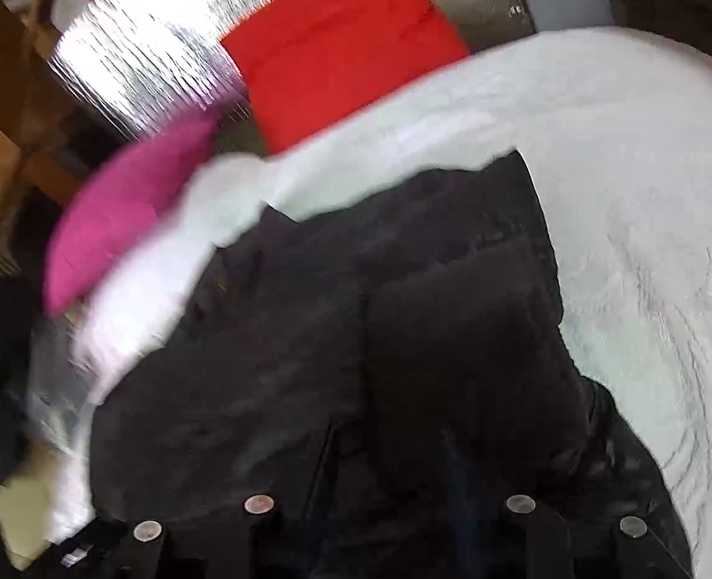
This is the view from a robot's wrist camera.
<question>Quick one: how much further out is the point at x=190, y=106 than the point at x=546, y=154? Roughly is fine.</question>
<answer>The point at x=190, y=106 is 54 centimetres farther back.</answer>
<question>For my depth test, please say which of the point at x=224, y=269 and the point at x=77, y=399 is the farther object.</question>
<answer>The point at x=77, y=399 is further.</answer>
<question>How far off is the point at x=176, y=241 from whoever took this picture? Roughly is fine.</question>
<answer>The camera is 52 centimetres from the point at x=176, y=241.</answer>
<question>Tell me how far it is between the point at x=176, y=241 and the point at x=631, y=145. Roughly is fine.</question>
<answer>They're about 56 centimetres apart.</answer>
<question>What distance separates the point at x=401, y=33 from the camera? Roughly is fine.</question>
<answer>Close to 53 centimetres.</answer>
